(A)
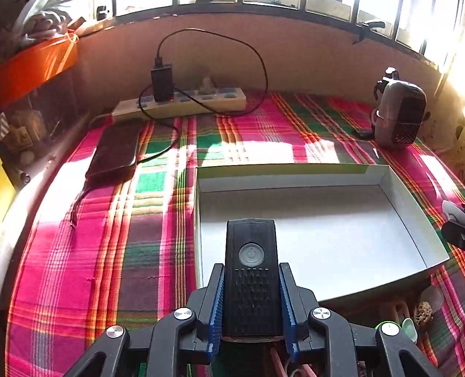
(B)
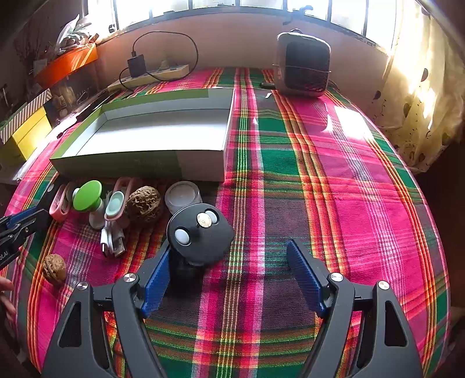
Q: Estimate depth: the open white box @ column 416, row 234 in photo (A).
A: roughly 7.6 inches
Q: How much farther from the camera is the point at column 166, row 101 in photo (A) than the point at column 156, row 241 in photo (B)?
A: 10.7 inches
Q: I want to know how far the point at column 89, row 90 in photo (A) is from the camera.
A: roughly 17.3 inches
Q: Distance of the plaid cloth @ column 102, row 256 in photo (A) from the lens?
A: roughly 7.4 inches
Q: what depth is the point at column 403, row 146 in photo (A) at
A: roughly 13.6 inches
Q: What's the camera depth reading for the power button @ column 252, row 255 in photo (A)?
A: roughly 4.4 inches
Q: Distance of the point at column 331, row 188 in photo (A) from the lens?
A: roughly 10.1 inches
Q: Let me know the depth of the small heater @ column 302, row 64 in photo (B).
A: roughly 9.4 inches
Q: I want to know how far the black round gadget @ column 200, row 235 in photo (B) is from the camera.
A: roughly 4.0 inches
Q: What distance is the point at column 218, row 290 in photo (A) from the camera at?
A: roughly 3.7 inches
